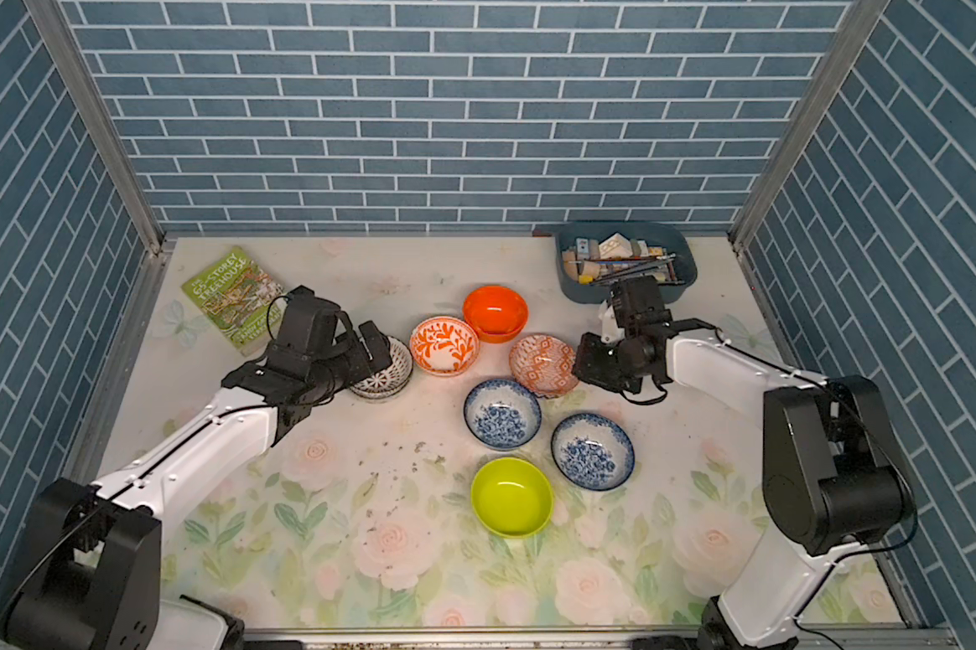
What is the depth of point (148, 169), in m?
1.15
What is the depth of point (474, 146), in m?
1.10
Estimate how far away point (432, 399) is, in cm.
99.8
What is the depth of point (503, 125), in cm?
107.4
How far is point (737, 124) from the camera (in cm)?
107.8
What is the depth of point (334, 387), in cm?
75.8
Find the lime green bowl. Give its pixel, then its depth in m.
(514, 497), 0.893 m
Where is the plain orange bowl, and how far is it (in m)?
(494, 313), 1.080 m
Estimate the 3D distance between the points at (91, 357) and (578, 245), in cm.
89.0
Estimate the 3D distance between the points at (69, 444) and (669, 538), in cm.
92.4
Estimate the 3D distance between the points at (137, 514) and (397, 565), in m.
0.48
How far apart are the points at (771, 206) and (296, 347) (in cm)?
97.6
